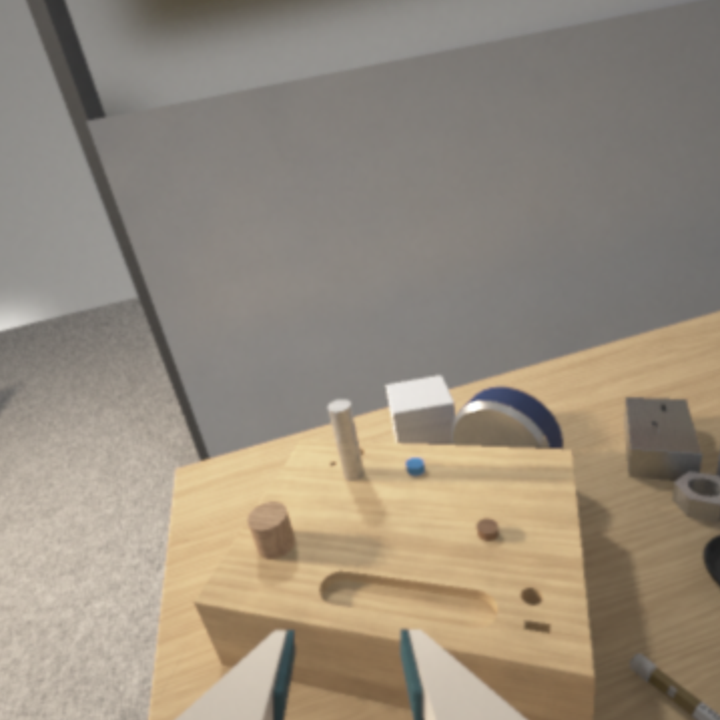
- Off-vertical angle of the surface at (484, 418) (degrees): 3
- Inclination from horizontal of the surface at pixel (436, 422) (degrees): 90
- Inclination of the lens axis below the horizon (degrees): 25
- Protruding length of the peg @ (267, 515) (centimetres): 2.5
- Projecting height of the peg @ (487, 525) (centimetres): 0.6
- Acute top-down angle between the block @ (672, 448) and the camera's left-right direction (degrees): 69
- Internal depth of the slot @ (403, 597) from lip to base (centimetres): 0.8
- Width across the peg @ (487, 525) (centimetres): 1.3
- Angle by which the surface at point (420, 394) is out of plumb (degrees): 90
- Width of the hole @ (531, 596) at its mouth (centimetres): 1.1
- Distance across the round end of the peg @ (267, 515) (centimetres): 2.6
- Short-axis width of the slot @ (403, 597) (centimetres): 2.4
